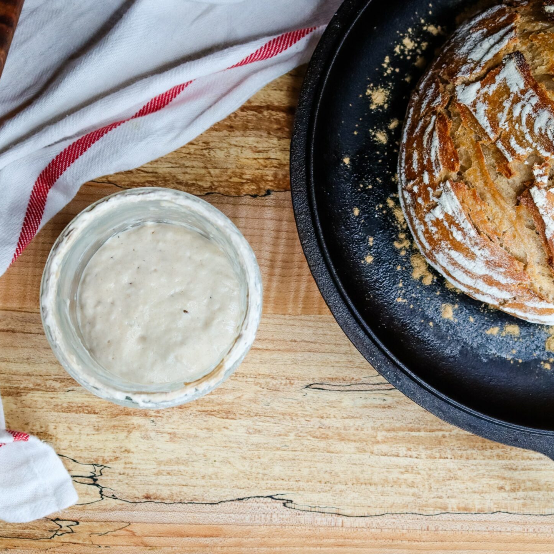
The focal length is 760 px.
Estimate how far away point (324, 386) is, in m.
0.382
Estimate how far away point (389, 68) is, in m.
0.348
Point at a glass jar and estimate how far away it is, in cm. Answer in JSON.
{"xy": [89, 244], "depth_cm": 36.2}
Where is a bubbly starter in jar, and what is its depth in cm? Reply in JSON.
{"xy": [160, 304], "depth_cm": 34.7}
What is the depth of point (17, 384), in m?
0.384
